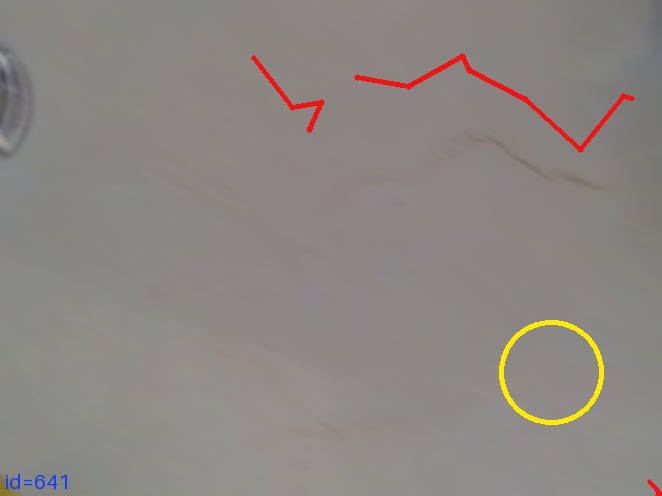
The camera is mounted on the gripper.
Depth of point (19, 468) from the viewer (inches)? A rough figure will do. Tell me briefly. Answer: Somewhere near 7 in.
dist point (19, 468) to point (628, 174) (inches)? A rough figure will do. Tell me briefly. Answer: Best guess: 10 in.
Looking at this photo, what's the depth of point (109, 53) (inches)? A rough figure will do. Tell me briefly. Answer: Looks like 8 in.
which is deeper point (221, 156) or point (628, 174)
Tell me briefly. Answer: Point (628, 174), it's more distant.
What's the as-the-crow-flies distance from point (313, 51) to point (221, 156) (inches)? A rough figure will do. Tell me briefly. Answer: Roughly 2 in.
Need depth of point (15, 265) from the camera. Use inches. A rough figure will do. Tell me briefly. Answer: Depth: 7 in.
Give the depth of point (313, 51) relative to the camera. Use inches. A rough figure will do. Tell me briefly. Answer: Close to 9 in.
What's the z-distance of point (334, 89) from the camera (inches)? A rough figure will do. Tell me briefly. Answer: Roughly 9 in from the viewpoint.
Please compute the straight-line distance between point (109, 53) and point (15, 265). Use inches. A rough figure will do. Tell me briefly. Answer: About 2 in.
